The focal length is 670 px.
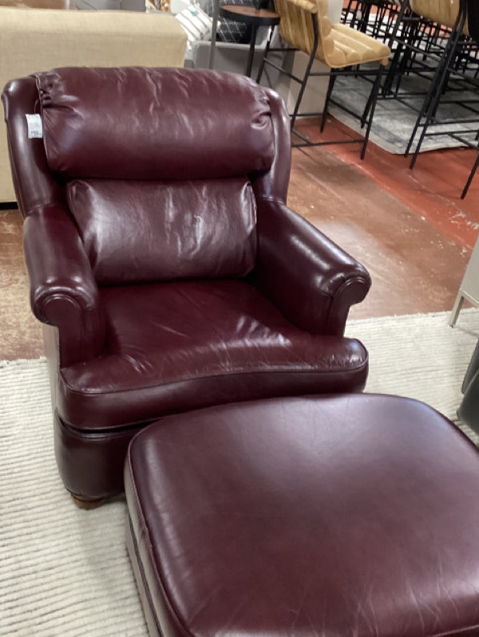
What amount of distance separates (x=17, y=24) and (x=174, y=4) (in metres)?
2.73

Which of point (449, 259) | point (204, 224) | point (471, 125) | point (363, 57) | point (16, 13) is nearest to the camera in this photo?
point (204, 224)

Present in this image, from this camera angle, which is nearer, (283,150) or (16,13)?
(283,150)

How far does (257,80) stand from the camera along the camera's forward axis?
4185 millimetres

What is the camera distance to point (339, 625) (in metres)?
1.03

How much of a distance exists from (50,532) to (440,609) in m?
0.92

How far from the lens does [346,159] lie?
404 cm

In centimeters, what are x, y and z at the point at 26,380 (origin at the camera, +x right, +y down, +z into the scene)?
(-64, 19, 201)

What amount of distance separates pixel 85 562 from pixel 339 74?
3.13 m

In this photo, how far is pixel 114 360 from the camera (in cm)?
149

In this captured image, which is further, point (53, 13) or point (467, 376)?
point (53, 13)

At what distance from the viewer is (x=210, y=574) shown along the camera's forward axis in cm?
106

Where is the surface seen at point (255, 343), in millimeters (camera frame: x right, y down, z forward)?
(38, 61, 1630)

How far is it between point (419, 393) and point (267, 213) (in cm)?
80

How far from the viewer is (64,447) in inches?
59.2

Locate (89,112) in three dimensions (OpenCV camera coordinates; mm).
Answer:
(-386, -529, 1736)

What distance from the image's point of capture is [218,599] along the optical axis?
1.03 metres

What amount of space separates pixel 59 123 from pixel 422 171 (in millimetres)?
2813

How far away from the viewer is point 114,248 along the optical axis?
5.79 feet

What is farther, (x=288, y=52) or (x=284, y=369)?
(x=288, y=52)

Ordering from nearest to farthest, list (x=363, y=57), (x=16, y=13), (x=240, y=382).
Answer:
(x=240, y=382) < (x=16, y=13) < (x=363, y=57)

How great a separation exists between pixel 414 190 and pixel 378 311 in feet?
4.55

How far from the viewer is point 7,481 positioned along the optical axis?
1678mm
